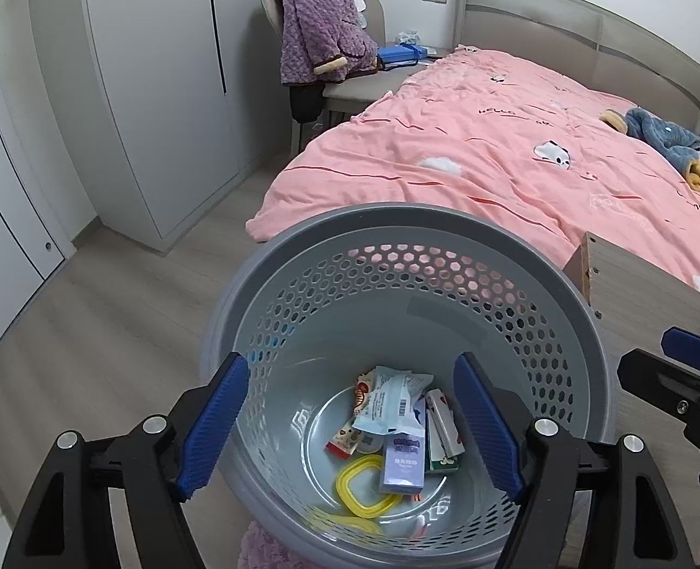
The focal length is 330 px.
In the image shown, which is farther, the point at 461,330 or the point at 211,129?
the point at 211,129

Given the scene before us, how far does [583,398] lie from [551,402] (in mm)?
40

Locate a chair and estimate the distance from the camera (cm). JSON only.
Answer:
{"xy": [358, 91], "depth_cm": 106.2}

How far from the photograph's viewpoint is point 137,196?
0.986 meters

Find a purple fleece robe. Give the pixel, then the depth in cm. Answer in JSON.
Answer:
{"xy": [318, 33], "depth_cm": 89.4}

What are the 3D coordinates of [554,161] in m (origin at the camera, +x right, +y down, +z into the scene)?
(0.412, -0.246, 0.540)

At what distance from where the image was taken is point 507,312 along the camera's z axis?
0.890 feet

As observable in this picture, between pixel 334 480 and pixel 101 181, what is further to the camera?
pixel 101 181

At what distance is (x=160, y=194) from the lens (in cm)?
105.2

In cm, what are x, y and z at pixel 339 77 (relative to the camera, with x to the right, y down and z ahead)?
(-4.2, -78.5, 107.9)

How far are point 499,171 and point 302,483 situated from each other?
55.3 centimetres

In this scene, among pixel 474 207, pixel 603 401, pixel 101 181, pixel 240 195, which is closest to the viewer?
pixel 603 401

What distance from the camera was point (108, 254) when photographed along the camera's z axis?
117.7 cm

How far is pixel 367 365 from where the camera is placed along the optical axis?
392 mm

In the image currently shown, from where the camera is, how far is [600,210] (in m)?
0.443

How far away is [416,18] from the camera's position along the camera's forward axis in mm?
1737

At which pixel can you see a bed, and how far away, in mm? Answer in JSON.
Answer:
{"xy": [510, 167], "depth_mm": 514}

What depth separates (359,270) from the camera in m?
0.292

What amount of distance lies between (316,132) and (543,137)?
953mm

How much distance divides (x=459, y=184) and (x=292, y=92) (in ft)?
3.081
